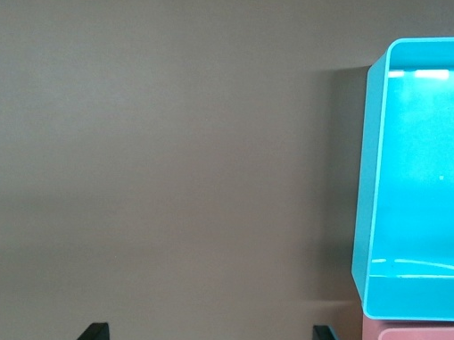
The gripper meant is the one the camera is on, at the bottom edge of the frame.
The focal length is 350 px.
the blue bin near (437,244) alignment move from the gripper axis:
right: 30.4 centimeters, down: 3.1 centimeters
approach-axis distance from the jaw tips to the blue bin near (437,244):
32.7 centimeters
